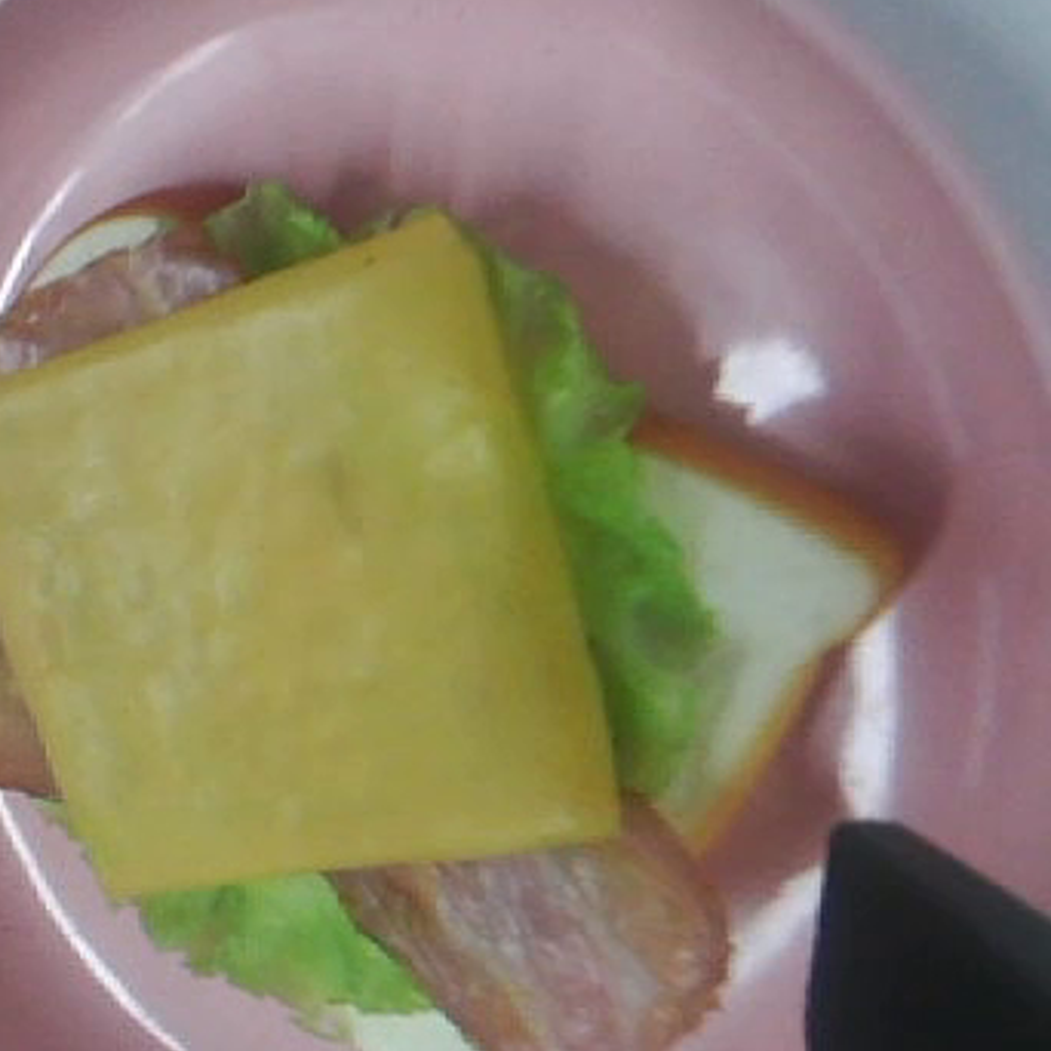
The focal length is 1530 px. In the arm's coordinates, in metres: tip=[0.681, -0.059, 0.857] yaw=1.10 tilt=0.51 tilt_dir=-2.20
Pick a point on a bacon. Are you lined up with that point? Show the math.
Bacon: at (570, 960)
Spot straight below the gripper: (623, 644)
Gap right in the image ≈ -0.001 m
Gap up in the image ≈ -0.040 m
Image right, in the arm's axes = (cos(yaw), sin(yaw)) = (cos(1.10), sin(1.10)) = (0.454, 0.891)
Image up, in the arm's axes = (-sin(yaw), cos(yaw)) = (-0.891, 0.454)
Move = gap right * image right + gap up * image up = -0.001 * (0.454, 0.891) + (-0.040) * (-0.891, 0.454) = (0.035, -0.019) m
Goal = tip + move = (0.681, -0.059) + (0.035, -0.019) = (0.716, -0.078) m
Distance to move = sqrt(0.035^2 + (-0.019)^2) = 0.040 m
Lined up (within 0.02 m)? 0.040 >= 0.02, so no
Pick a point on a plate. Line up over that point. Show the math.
Plate: at (542, 59)
Spot straight below the gripper: (623, 644)
Gap right in the image ≈ -0.023 m
Gap up in the image ≈ 0.070 m
Image right, in the arm's axes = (cos(yaw), sin(yaw)) = (cos(1.10), sin(1.10)) = (0.454, 0.891)
Image up, in the arm's axes = (-sin(yaw), cos(yaw)) = (-0.891, 0.454)
Move = gap right * image right + gap up * image up = -0.023 * (0.454, 0.891) + 0.070 * (-0.891, 0.454) = (-0.073, 0.011) m
Goal = tip + move = (0.681, -0.059) + (-0.073, 0.011) = (0.608, -0.048) m
Distance to move = sqrt((-0.073)^2 + 0.011^2) = 0.074 m
Lined up before the move (within 0.02 m)? 0.074 >= 0.02, so no
